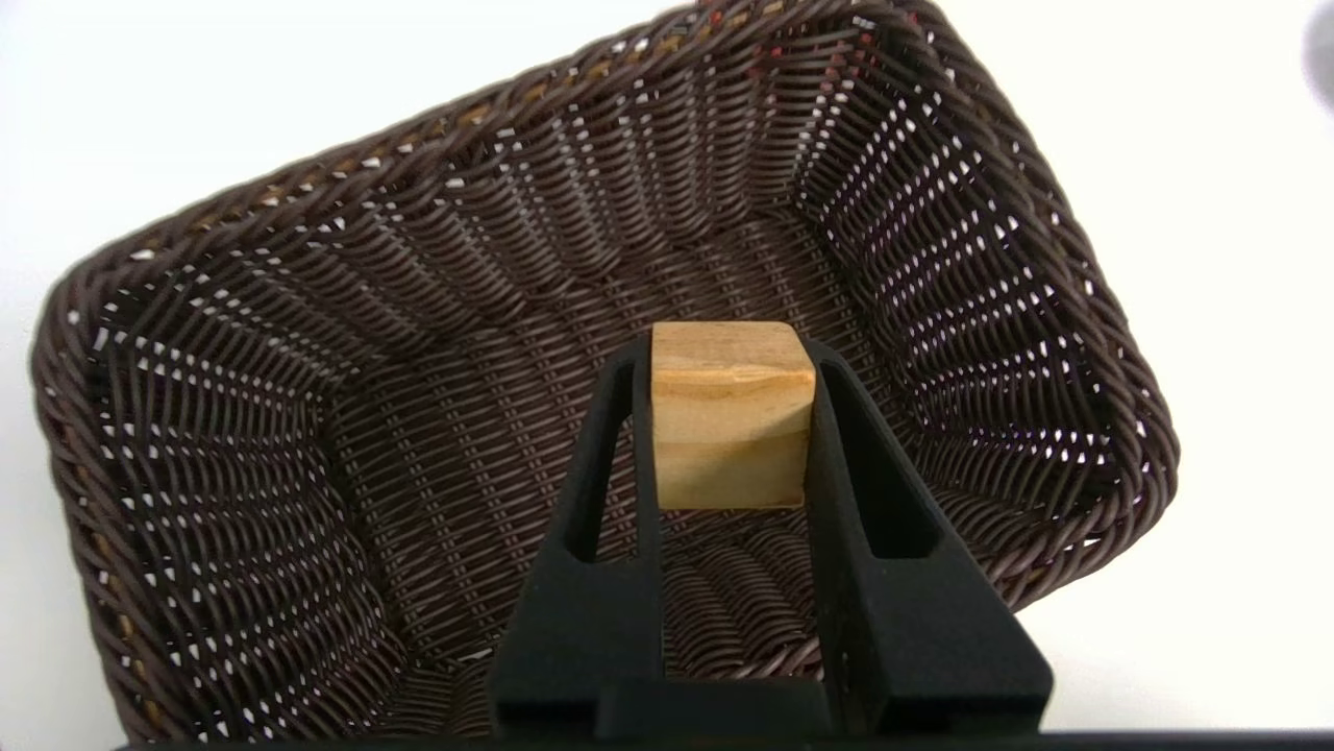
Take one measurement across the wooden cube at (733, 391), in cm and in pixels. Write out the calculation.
True size ≈ 3.2 cm
Opposite edges: (733, 322), (733, 509)
Size in the image = 509 − 322 = 187 px
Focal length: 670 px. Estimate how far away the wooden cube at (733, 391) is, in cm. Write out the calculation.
Depth = focal length × true size ÷ size in the image = 670 × 3.2 ÷ 187 = 11.5 cm
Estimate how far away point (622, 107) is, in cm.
22.0
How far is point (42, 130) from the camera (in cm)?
30.6
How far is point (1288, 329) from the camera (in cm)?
29.7
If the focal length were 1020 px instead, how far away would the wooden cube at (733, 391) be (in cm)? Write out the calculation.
Depth = focal length × true size ÷ size in the image = 1020 × 3.2 ÷ 187 = 17.5 cm
